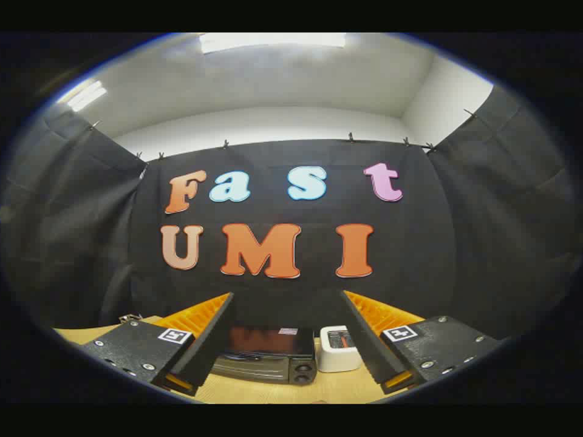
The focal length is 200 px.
The distance between the lens and the spot at column 234, row 287 is 90 centimeters.
Measured from the camera, the spot at column 161, row 142 is 173 centimeters away.
From where the picture was taken, the black box-shaped toaster oven at column 267, row 358 is about 44 centimeters away.
The range from the camera to the spot at column 300, row 320 is 83 centimeters.
The distance between the lens and the spot at column 286, row 318 is 83 centimeters.
The actual distance between the black box-shaped toaster oven at column 267, row 358 and the spot at column 300, row 320 is close to 41 centimeters.
The spot at column 341, row 149 is at a depth of 107 centimeters.
